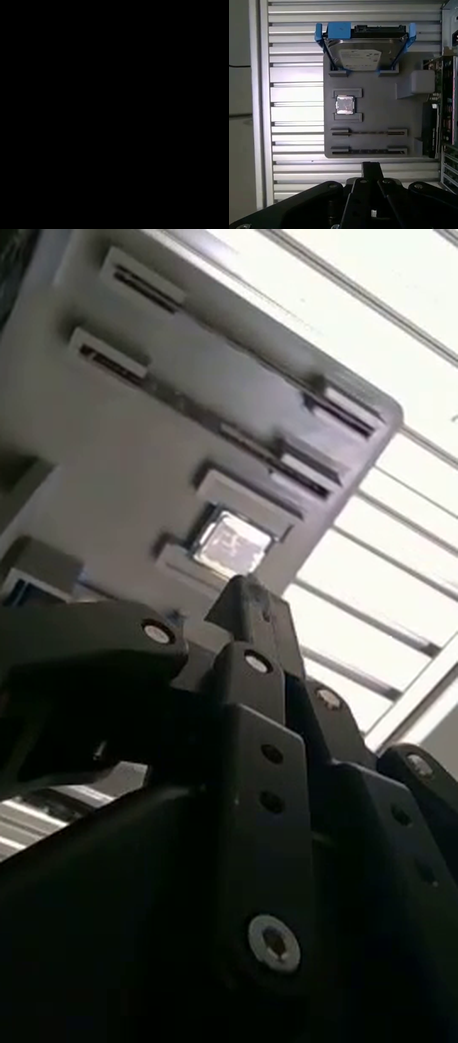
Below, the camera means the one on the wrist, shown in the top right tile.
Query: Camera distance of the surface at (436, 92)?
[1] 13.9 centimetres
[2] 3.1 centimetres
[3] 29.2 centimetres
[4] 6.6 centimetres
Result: 3
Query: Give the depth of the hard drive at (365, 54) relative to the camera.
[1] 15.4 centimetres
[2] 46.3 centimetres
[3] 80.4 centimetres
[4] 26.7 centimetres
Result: 4
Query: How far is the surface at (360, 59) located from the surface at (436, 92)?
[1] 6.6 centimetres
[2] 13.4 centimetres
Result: 2
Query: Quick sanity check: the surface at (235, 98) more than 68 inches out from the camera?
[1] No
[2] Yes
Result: 1
